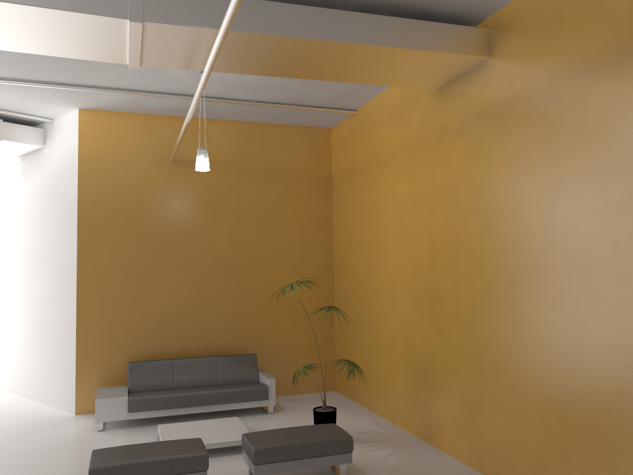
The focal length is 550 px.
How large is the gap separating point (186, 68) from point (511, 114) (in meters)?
3.12

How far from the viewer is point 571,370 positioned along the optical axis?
14.3ft

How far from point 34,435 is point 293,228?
471cm

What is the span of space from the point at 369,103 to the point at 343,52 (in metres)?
3.01

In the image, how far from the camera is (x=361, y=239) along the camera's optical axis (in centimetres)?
826

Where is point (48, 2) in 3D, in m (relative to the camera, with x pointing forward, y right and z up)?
(4.08, -1.99, 1.75)

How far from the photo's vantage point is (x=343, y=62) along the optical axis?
534cm

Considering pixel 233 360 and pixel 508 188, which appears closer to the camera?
pixel 508 188

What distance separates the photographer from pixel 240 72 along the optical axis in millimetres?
5507

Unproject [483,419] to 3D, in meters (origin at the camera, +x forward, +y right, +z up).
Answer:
(5.44, 1.65, -1.81)

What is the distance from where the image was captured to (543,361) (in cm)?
466

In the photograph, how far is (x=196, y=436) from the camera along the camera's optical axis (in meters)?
6.30

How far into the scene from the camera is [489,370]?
535 centimetres

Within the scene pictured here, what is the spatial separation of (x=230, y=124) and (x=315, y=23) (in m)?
4.39

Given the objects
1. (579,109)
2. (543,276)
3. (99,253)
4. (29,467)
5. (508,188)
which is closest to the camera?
(579,109)

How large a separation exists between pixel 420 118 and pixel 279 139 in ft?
10.4

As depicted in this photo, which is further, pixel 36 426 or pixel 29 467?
pixel 36 426

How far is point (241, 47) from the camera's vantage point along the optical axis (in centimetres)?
489

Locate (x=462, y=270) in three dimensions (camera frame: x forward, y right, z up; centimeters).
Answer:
(579, 154, -35)

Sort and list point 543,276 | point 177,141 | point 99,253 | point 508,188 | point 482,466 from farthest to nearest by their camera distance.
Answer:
point 99,253
point 177,141
point 482,466
point 508,188
point 543,276

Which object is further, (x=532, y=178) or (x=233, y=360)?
(x=233, y=360)

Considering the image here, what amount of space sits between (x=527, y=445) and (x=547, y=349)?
916mm

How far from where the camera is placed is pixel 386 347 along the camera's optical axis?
7.46 meters
